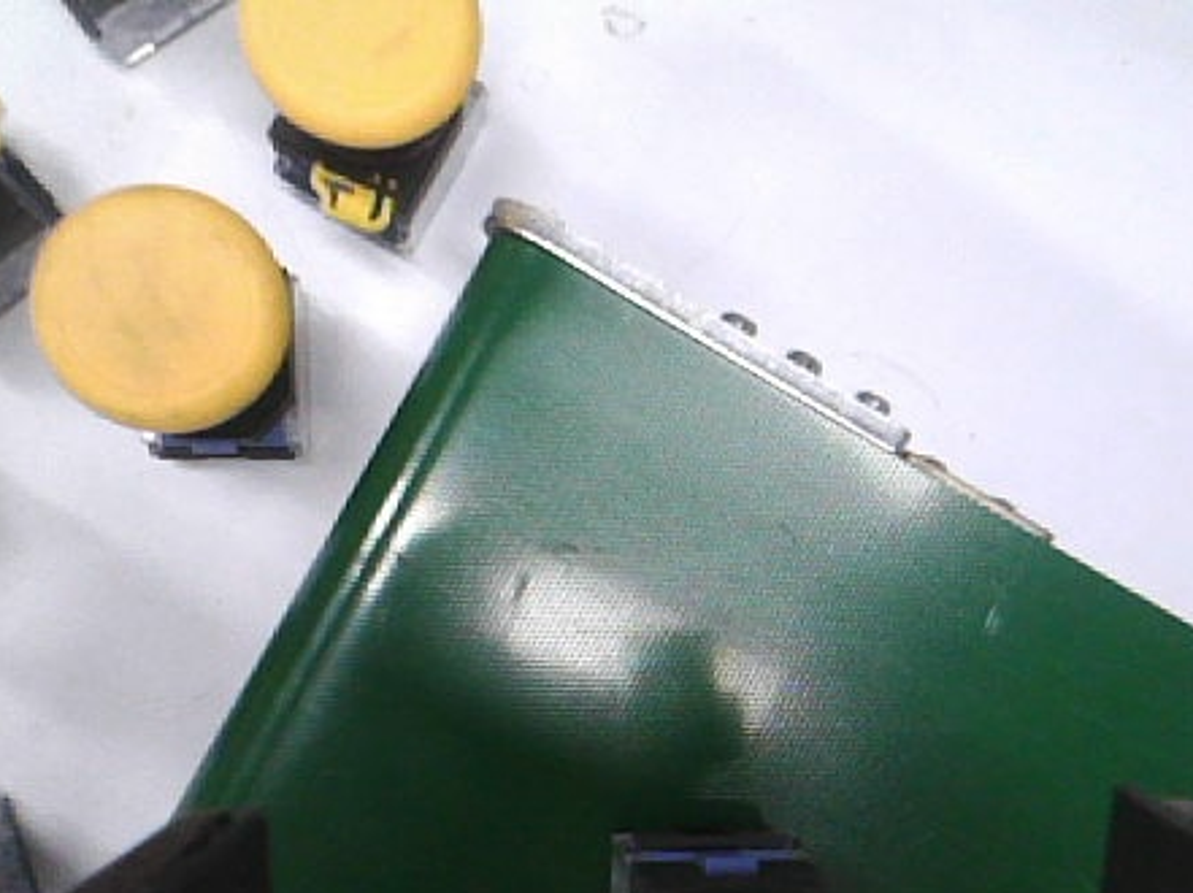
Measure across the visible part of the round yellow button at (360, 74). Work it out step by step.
Real span ≈ 3.4 cm
Opposite edges: (255, 74), (474, 74)
Span in the image = 474 - 255 = 219 px
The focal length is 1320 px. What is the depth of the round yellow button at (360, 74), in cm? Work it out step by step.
Depth = focal length * real span / span in the image = 1320 * 3.4 / 219 = 20.5 cm
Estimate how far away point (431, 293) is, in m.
0.287
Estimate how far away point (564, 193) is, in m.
0.291
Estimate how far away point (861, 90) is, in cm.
30.1
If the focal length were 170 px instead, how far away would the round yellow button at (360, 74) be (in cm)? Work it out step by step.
Depth = focal length * real span / span in the image = 170 * 3.4 / 219 = 2.6 cm
